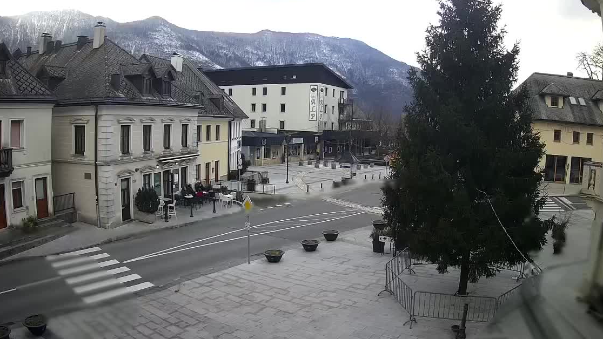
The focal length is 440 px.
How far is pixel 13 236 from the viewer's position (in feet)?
63.5

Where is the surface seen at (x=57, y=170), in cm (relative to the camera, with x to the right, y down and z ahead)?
(-1347, 8, 2445)

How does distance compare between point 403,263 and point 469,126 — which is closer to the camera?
point 469,126

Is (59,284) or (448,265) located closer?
(448,265)

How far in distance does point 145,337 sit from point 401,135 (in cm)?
841

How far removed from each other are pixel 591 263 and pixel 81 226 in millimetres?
23791

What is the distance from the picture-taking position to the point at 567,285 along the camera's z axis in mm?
3176

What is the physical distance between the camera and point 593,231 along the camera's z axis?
3.79 metres

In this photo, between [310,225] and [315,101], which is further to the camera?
[315,101]

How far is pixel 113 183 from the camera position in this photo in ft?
75.8

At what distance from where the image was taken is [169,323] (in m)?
11.8

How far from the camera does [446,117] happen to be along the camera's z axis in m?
10.4

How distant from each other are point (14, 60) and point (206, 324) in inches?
667

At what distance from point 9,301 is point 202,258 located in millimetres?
6728

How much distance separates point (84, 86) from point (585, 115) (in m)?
24.9

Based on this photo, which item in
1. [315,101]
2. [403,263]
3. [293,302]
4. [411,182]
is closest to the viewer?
[411,182]

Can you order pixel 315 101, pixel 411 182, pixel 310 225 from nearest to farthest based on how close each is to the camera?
pixel 411 182, pixel 310 225, pixel 315 101

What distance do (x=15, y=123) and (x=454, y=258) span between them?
19.8 metres

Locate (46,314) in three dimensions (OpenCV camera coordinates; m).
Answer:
(-7.21, 4.11, 12.54)

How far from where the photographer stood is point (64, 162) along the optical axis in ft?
79.0

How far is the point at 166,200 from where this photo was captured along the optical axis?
89.2ft

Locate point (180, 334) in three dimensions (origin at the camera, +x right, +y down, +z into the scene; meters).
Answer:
(-3.05, 4.17, 11.06)

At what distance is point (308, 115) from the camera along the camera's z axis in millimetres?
66582
